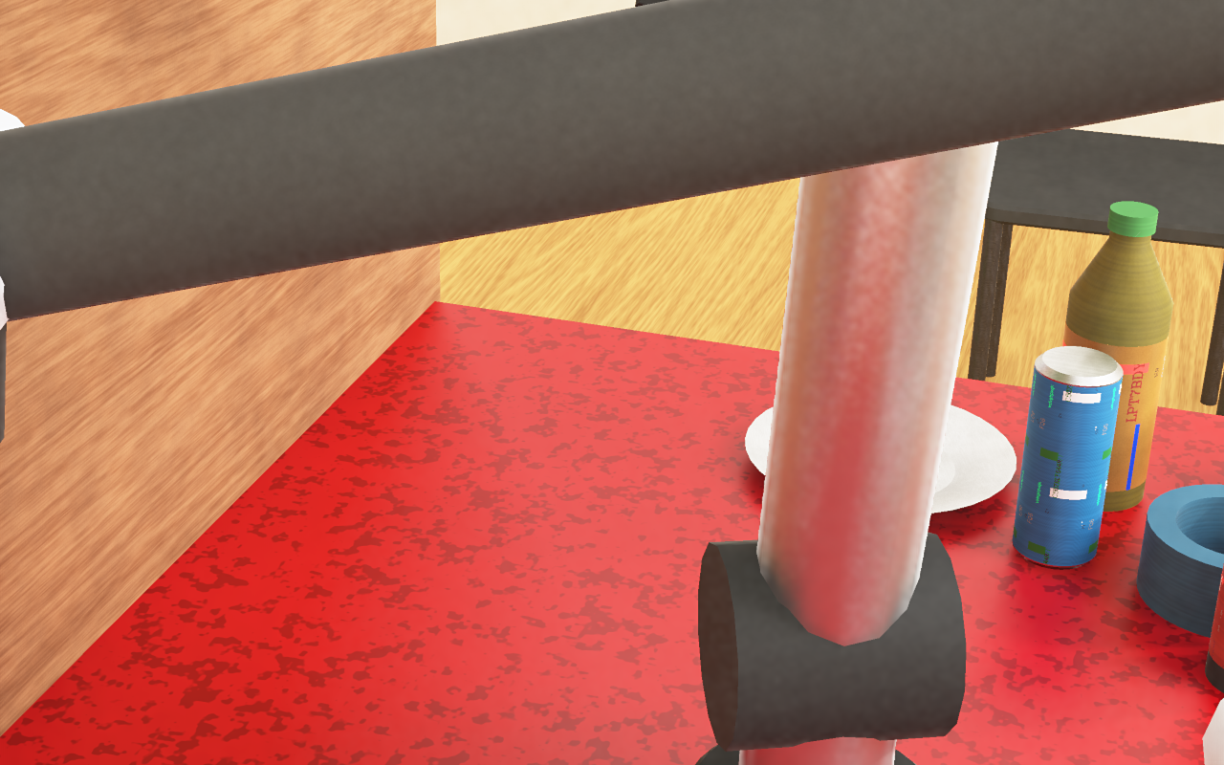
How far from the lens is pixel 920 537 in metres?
0.878

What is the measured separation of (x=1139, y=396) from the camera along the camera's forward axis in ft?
4.219

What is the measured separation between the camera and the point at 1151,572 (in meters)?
1.206

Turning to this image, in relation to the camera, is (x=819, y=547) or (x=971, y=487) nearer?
(x=819, y=547)

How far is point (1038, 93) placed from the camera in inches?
23.23

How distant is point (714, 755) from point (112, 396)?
0.400m

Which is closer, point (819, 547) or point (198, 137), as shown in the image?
point (198, 137)

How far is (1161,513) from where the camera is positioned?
1.220 meters

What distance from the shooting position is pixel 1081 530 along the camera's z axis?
1.235 metres

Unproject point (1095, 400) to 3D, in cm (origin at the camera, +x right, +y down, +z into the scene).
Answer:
(29.1, 1.1, 119.6)

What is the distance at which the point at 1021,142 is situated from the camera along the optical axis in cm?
325.7

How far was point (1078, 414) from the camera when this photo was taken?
119.9cm

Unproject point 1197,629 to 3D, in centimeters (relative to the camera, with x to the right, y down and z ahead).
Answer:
(34.9, 14.7, 118.5)

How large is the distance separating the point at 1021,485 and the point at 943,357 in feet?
1.489

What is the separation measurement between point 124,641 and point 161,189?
1.946 feet

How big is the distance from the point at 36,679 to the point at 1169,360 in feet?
9.332

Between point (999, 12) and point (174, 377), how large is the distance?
2.391 ft

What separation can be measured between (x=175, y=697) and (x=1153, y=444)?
27.96 inches

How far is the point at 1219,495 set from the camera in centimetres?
124.3

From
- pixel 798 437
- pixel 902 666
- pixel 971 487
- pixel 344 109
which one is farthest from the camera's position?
pixel 971 487

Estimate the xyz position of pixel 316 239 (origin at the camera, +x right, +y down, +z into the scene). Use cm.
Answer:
(-9.2, -4.5, 62.3)

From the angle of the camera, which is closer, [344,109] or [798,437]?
[344,109]

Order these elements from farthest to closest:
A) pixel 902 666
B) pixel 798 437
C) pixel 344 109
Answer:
pixel 902 666 → pixel 798 437 → pixel 344 109
